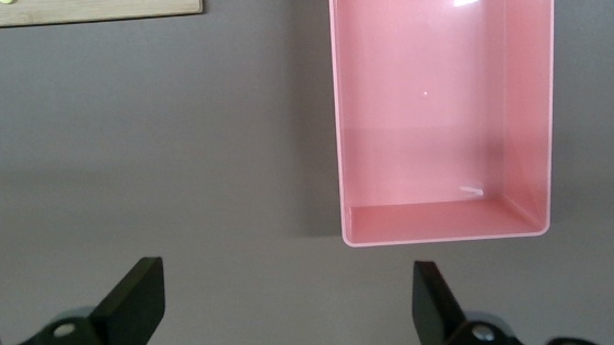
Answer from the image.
- To grab the pink bin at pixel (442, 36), do I steer left or right?
= right
- How far ahead of the fingertips, along the approach axis, is the pink bin (meters)? Leave out the unit.
= 0.399
- How much higher or lower than the tool line is the pink bin, as seen by the wrist camera (meters)? Leave out the unit. Use signs: + is up.
= 0.115
